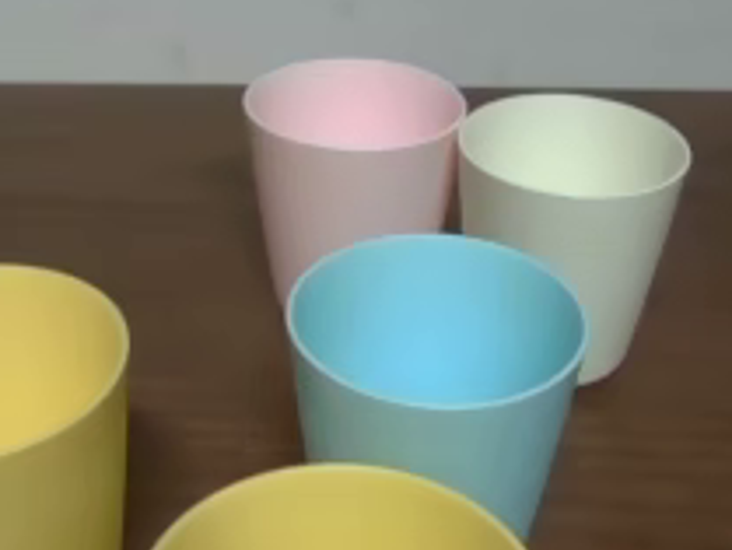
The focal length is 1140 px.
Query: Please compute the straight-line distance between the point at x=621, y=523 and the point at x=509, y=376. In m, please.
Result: Roughly 0.066 m
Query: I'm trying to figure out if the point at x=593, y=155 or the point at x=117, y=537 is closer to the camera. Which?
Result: The point at x=117, y=537
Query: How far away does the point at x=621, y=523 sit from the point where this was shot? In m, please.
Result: Roughly 0.343 m
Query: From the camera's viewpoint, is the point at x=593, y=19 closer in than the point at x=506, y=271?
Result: No
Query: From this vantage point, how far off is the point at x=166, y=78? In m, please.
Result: Roughly 0.599 m
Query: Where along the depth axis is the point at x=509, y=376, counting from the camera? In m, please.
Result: Roughly 0.315 m
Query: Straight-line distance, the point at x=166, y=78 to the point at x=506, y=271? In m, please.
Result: Roughly 0.340 m
